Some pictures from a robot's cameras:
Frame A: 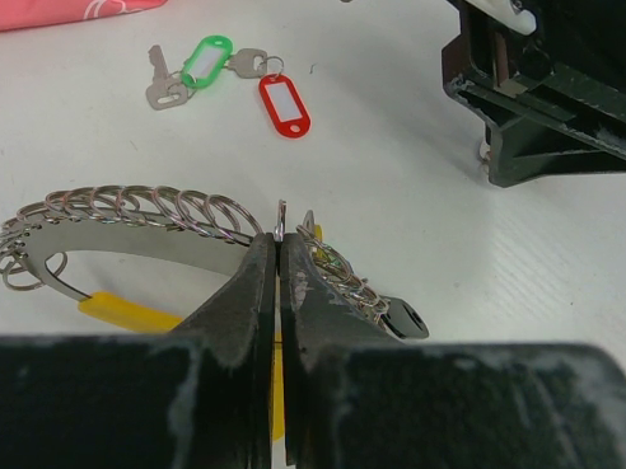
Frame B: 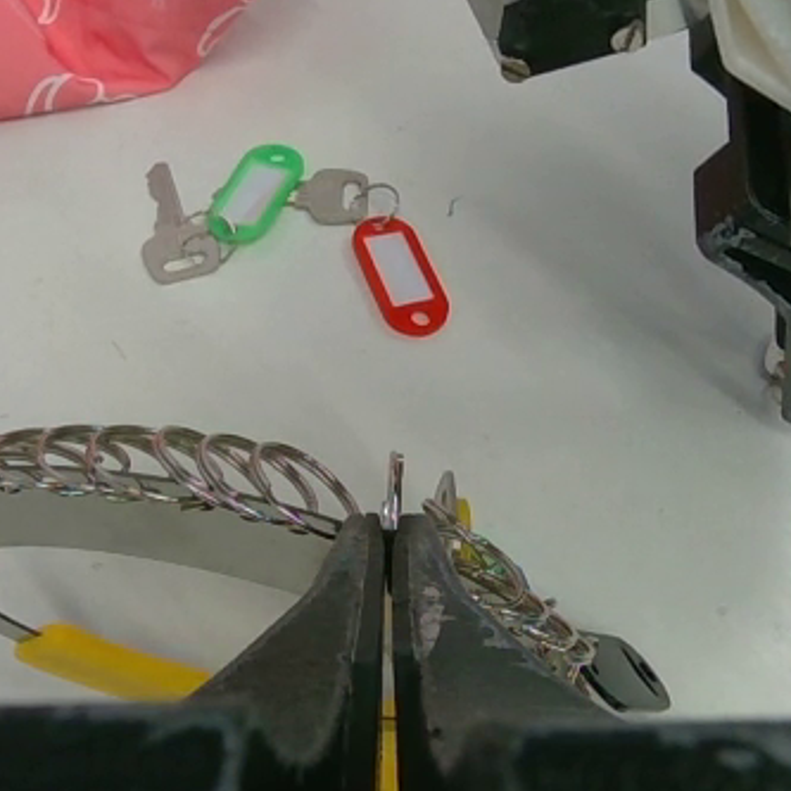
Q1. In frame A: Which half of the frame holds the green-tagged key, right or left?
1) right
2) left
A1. 2)

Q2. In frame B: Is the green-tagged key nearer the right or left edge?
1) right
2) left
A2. 2)

